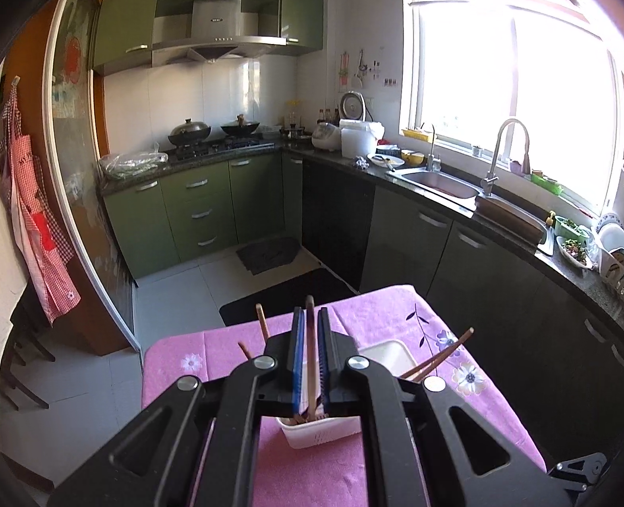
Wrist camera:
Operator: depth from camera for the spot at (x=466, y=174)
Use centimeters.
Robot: 112.6 centimetres
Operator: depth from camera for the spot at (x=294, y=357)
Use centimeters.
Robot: 8.6 centimetres
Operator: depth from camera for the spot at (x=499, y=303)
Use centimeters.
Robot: 68.2 centimetres
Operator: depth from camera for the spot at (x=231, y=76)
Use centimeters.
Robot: 157.9 centimetres
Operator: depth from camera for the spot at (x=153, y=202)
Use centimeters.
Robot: 129.8 centimetres
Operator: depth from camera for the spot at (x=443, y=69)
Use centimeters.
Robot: 105.8 centimetres
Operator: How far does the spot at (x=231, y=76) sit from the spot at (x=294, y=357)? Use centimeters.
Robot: 224.4 centimetres
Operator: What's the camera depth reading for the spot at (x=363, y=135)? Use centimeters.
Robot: 119.0 centimetres
